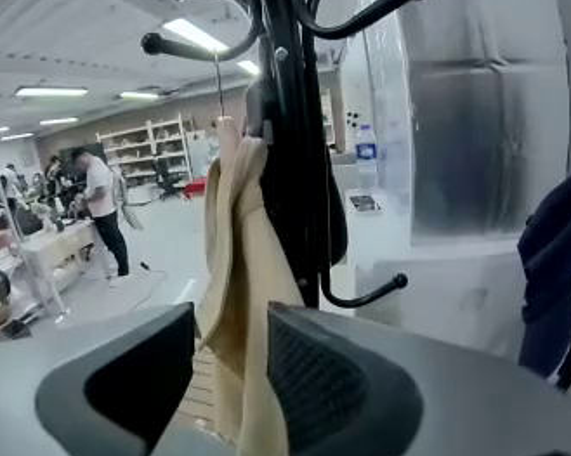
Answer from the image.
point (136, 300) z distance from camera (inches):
93
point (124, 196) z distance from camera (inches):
105
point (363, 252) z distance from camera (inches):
22
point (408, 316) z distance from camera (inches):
22
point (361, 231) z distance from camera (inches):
25
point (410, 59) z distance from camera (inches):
15
